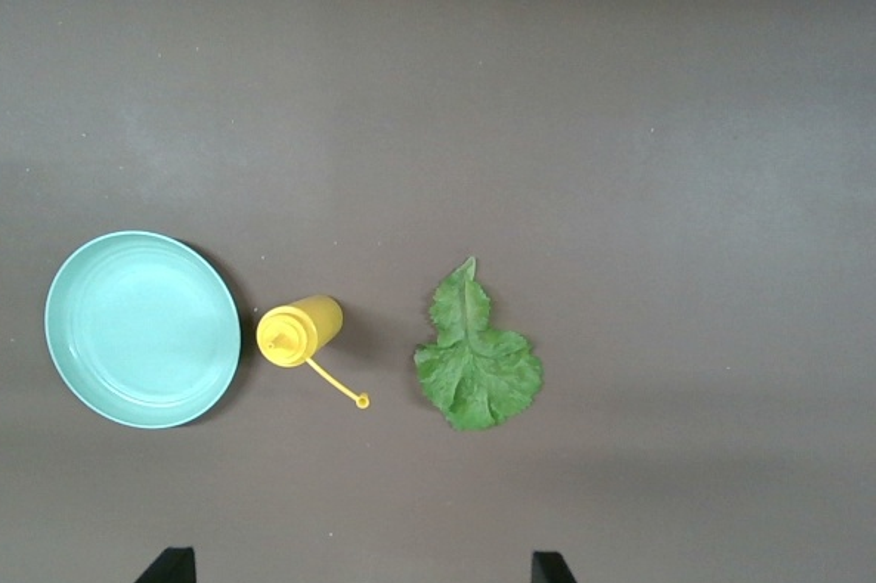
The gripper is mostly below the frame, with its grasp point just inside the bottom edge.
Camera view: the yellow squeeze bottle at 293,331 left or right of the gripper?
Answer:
Left
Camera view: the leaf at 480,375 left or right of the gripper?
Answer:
Right
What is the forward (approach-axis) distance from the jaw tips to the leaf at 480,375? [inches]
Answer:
16.1 in
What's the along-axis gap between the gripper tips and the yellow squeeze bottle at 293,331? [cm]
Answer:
27.2 cm
